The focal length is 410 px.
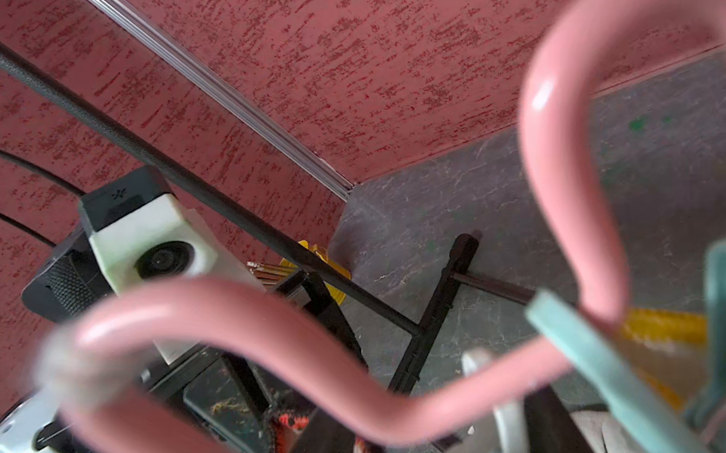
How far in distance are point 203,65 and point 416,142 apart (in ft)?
1.608

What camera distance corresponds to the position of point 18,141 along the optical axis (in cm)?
77.5

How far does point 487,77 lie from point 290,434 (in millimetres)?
640

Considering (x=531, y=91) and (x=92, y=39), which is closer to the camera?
(x=531, y=91)

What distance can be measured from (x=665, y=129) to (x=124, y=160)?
0.927 metres

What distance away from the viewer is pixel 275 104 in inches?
37.88

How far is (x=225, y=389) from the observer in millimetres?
198

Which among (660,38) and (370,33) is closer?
(660,38)

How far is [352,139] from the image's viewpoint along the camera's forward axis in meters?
0.971

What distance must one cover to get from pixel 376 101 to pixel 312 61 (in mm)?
144

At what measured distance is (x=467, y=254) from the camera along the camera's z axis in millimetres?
633

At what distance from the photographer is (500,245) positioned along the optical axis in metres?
0.606

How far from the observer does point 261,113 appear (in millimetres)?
1011

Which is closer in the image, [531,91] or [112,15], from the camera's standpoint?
[531,91]

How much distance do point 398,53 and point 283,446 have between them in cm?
65.0

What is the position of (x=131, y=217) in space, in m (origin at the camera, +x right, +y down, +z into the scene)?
(-0.086, -0.005, 0.176)

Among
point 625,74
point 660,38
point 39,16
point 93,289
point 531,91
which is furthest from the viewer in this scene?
point 39,16

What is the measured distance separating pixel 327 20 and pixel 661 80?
0.550m

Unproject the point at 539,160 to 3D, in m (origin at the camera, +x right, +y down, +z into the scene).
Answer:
(0.031, -0.011, 0.067)

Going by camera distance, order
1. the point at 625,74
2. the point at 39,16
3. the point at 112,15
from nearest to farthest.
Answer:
the point at 625,74 → the point at 39,16 → the point at 112,15

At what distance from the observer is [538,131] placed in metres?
0.067

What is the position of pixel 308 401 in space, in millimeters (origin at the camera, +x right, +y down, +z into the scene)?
(-19, 63, 178)

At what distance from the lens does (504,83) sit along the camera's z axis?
0.671m
